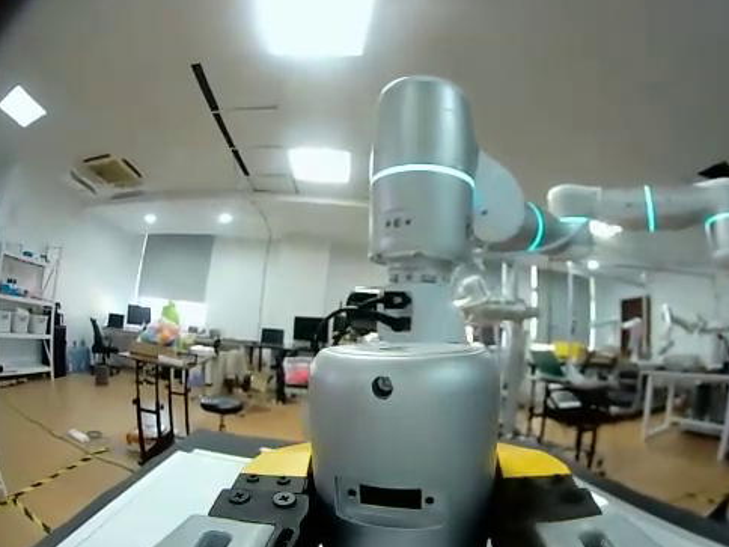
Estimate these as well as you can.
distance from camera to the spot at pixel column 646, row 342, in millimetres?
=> 3564 millimetres
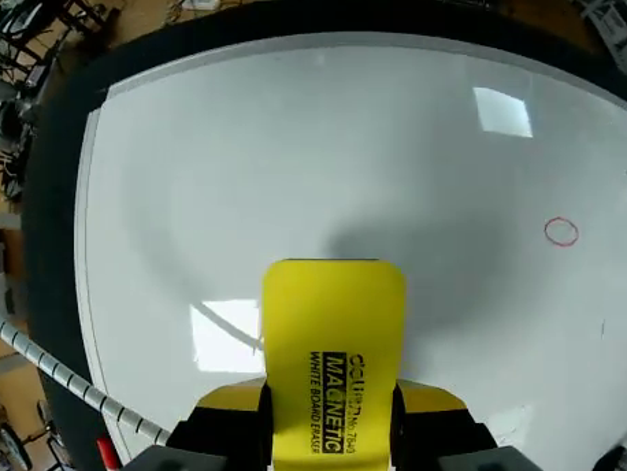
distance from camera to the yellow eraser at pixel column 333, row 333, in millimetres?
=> 87 millimetres
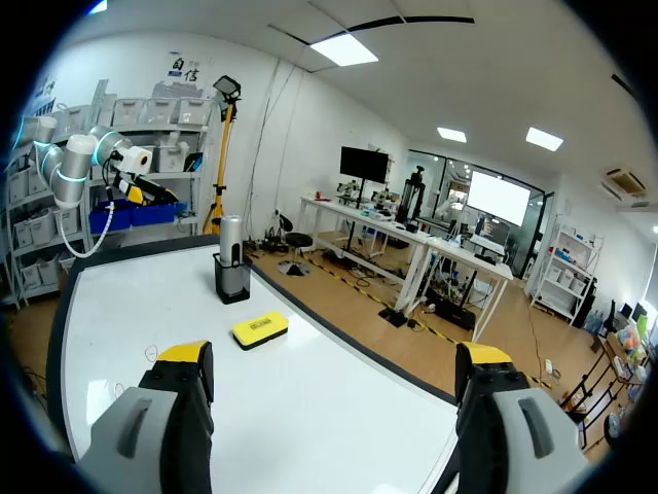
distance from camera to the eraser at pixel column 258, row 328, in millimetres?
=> 366 millimetres
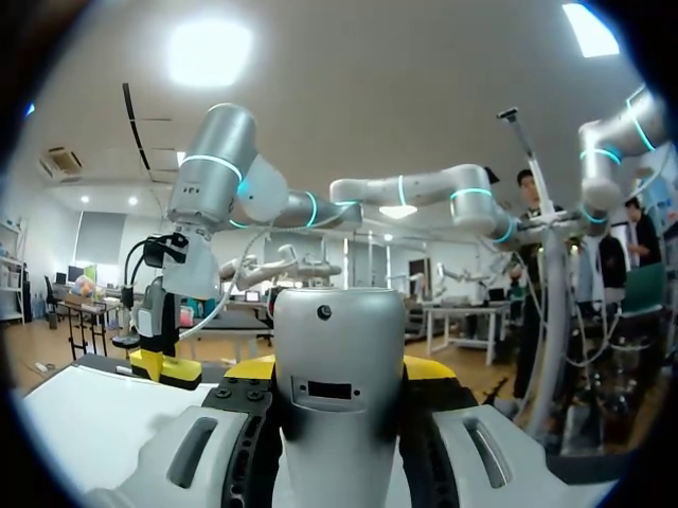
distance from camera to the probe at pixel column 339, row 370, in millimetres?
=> 68 millimetres
